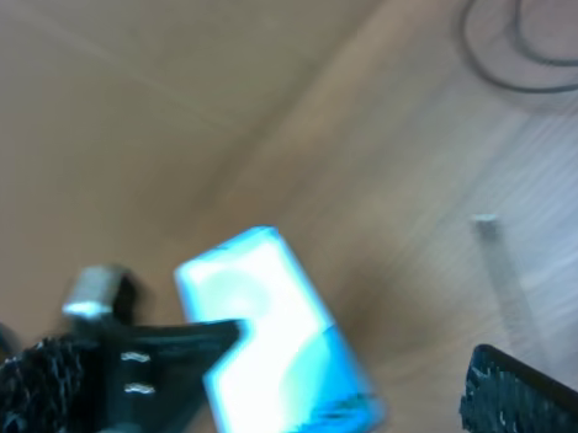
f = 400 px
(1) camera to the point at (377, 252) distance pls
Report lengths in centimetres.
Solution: about 47.1 cm
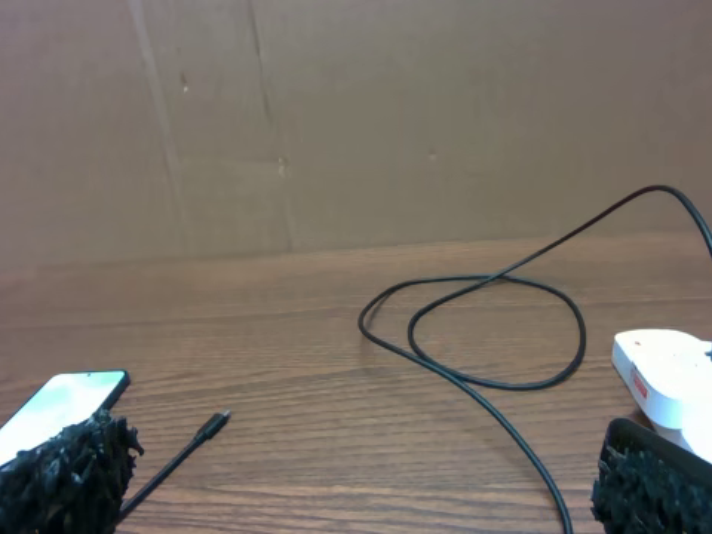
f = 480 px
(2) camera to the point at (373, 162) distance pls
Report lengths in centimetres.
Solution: about 59.2 cm
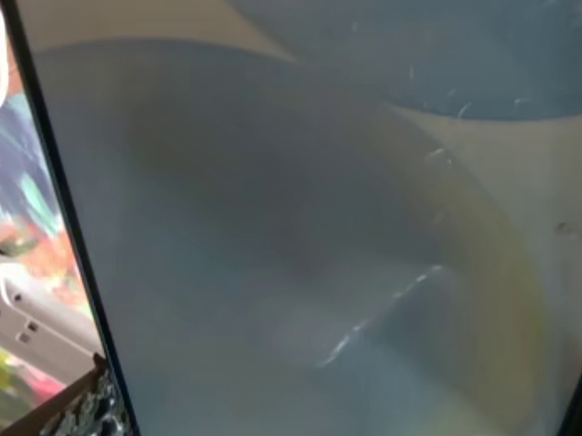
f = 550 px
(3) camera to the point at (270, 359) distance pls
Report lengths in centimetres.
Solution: about 8.5 cm
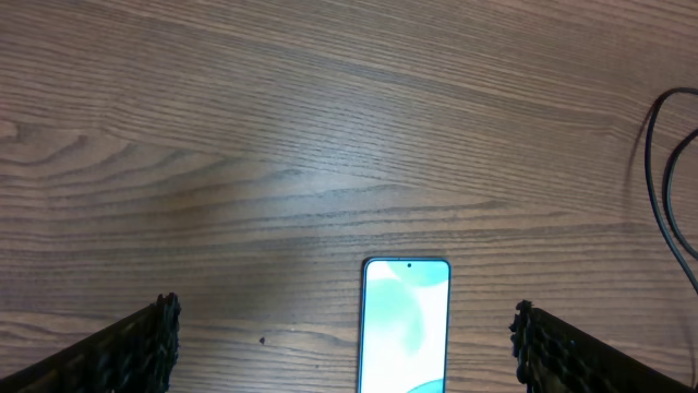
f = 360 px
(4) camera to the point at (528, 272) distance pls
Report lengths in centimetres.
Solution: about 32.6 cm
